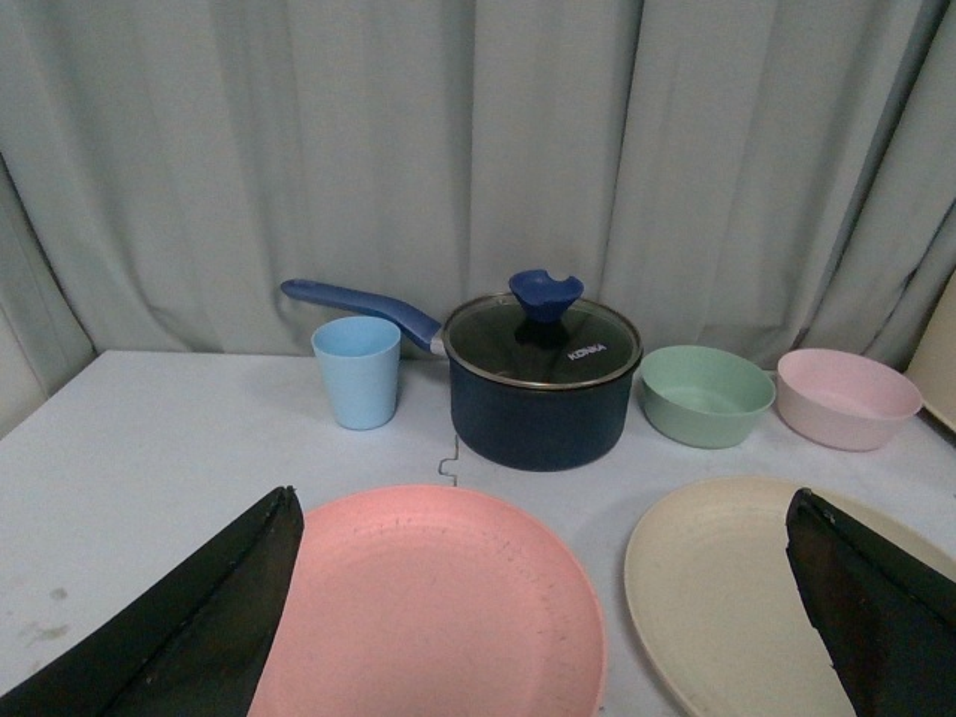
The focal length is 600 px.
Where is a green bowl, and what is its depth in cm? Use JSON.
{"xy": [705, 396], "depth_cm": 60.3}
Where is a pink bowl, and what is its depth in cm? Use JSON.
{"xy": [822, 410], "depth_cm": 52.8}
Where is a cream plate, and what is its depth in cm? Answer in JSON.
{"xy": [728, 638], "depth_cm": 36.4}
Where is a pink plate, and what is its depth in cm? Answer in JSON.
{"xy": [436, 604], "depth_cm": 38.6}
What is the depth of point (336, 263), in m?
0.572
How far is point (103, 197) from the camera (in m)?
0.537
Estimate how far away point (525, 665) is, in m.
0.346
